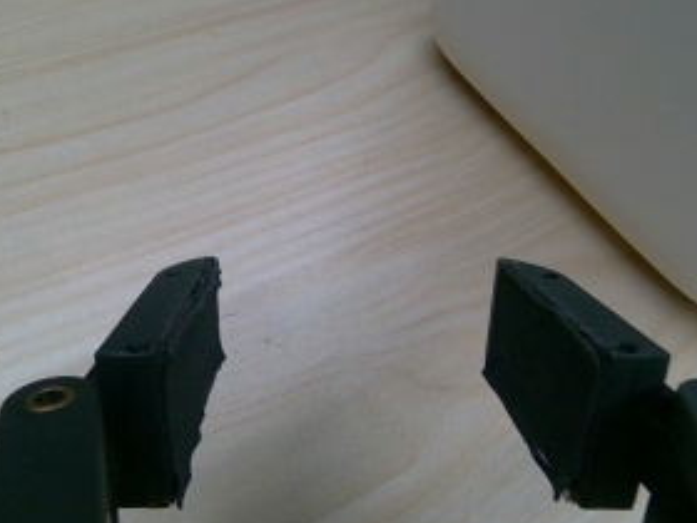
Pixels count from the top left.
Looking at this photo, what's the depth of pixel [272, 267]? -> 15.2 cm
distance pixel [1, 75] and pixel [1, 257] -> 7.7 cm
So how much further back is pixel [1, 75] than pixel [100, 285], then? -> 3.7 cm
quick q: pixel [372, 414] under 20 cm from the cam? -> yes
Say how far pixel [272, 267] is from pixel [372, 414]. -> 4.9 cm
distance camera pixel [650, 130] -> 14.3 cm
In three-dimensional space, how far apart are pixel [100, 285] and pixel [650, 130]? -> 14.9 cm
